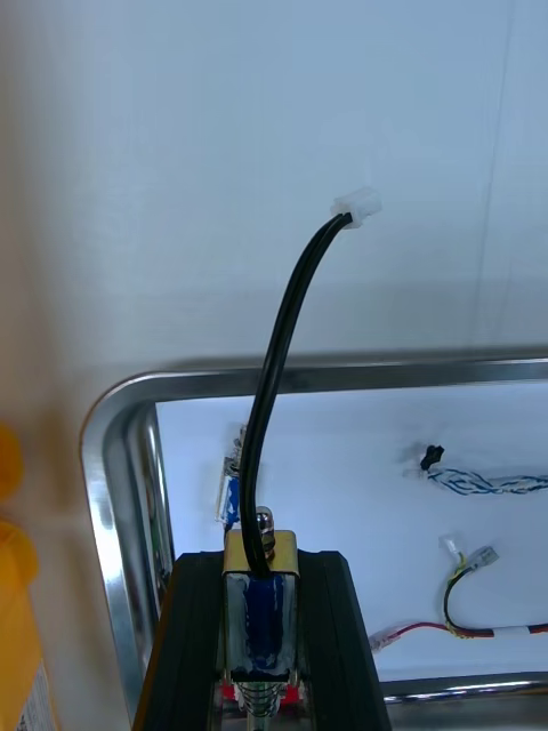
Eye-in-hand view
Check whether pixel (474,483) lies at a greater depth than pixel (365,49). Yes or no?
Yes.

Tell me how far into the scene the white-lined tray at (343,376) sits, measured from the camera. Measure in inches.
7.4 in.

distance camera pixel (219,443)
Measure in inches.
8.9 in.

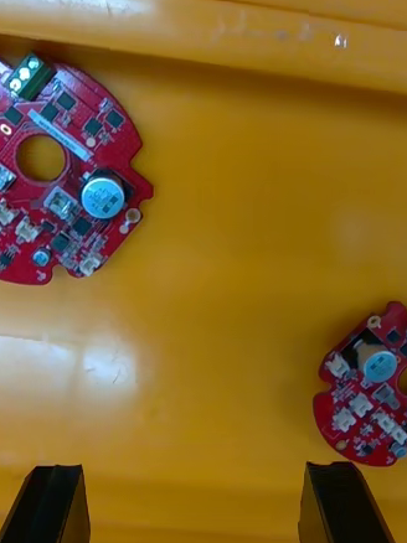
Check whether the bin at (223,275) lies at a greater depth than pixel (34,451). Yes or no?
No.

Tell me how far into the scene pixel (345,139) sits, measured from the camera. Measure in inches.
7.7 in.

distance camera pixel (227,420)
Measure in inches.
10.3 in.

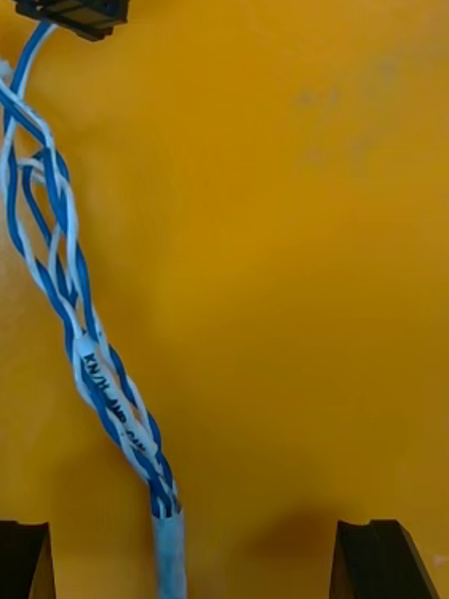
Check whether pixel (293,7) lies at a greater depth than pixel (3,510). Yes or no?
No.

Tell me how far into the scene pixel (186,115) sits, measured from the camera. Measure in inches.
3.6 in.

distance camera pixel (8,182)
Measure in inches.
3.6 in.

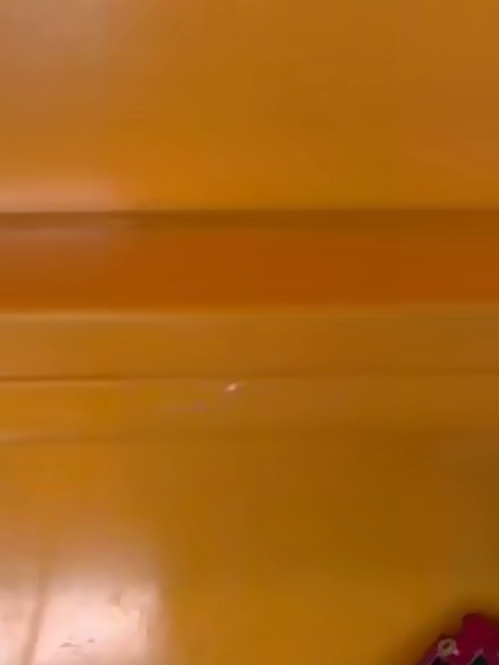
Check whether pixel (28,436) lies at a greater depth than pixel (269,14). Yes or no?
No.

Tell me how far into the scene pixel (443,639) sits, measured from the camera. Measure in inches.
11.2 in.

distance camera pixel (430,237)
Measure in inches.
8.9 in.

